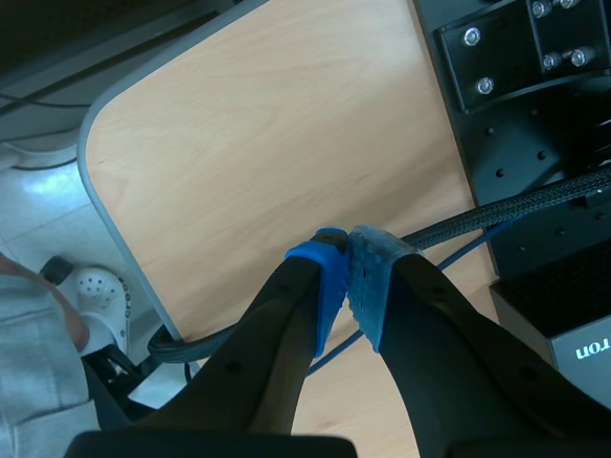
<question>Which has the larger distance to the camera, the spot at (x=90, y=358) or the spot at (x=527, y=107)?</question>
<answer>spot at (x=90, y=358)</answer>
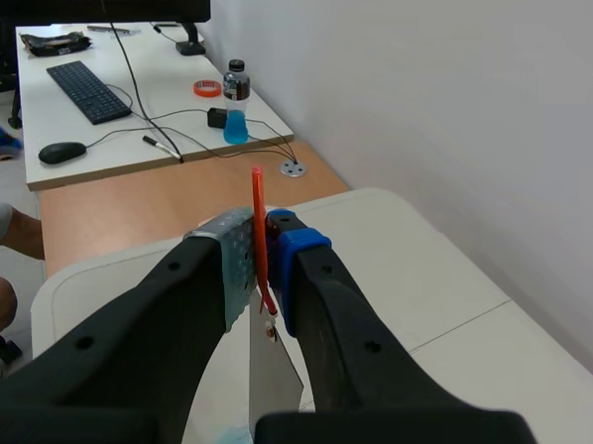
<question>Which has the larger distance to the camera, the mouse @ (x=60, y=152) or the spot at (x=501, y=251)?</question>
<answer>mouse @ (x=60, y=152)</answer>
